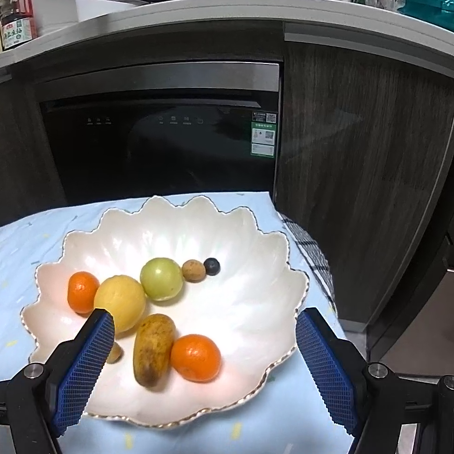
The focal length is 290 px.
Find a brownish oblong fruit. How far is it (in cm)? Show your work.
Location: (153, 356)
Edge pixels: (133, 347), (170, 354)
Apparent size = √((170 - 133)² + (354 - 347)²) = 38 px
Actual size ≈ 3.1 cm
Distance = focal length × actual size / apparent size = 290 × 3.1 / 38 = 23.7 cm
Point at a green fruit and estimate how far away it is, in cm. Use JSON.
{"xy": [160, 279], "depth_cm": 29.5}
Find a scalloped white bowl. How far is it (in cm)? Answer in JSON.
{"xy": [247, 239], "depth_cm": 33.1}
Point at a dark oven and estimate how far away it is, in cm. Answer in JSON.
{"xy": [163, 136], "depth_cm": 55.1}
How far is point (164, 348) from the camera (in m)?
0.230
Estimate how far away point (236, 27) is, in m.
0.371
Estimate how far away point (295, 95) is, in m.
0.415
